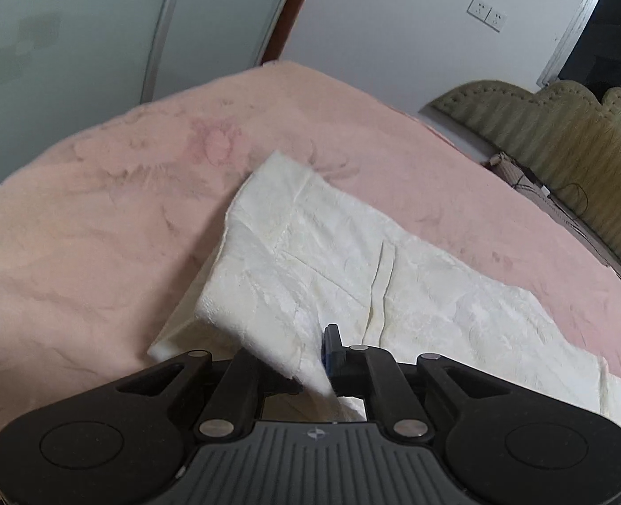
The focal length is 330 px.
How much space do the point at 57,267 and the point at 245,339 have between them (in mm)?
124

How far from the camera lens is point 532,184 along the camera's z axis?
1.194 meters

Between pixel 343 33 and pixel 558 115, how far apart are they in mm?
1104

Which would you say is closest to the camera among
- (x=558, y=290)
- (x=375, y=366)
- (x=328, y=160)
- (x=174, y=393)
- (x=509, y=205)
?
(x=174, y=393)

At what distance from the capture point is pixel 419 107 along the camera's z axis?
55.50 inches

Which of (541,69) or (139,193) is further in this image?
(541,69)

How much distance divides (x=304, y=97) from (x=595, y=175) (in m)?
1.661

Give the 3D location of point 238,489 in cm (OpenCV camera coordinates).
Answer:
(-1.2, 4.0, 4.4)

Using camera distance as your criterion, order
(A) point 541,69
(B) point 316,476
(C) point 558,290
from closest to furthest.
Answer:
(B) point 316,476 → (C) point 558,290 → (A) point 541,69

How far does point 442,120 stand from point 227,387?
162.0 centimetres

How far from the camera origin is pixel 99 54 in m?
0.527

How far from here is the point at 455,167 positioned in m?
0.580

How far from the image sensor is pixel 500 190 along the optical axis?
0.634 meters

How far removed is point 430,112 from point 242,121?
1361 millimetres

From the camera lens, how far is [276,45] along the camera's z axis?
1.390 metres

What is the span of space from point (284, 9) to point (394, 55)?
0.569 meters

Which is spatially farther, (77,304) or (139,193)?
(139,193)

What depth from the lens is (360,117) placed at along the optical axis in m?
0.514

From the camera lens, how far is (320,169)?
316 mm

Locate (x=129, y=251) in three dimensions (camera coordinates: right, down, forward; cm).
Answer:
(-10.1, 0.0, 16.5)

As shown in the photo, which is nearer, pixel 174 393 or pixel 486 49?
pixel 174 393

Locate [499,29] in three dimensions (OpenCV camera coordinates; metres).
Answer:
(0.861, -1.025, 1.072)

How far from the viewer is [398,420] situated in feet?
0.205
